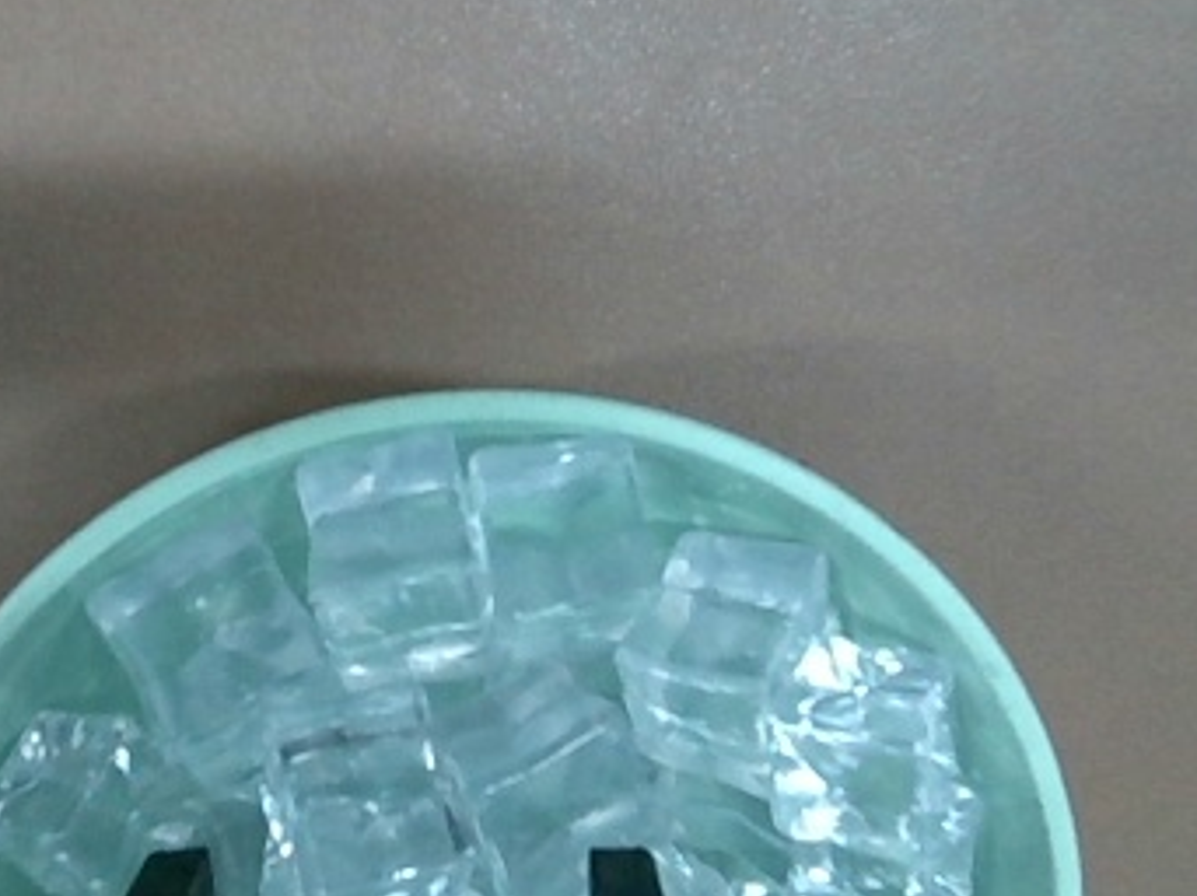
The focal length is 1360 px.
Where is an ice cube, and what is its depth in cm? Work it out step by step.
Pixel: (568, 540)
Endpoints: (487, 558), (645, 529)
Span in the image = √((645 - 487)² + (558 - 529)²) = 161 px
Actual span ≈ 1.9 cm
Depth = focal length × actual span / span in the image = 1360 × 1.9 / 161 = 16.0 cm
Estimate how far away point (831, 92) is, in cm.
18.4
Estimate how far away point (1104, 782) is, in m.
0.21
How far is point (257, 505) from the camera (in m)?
0.16
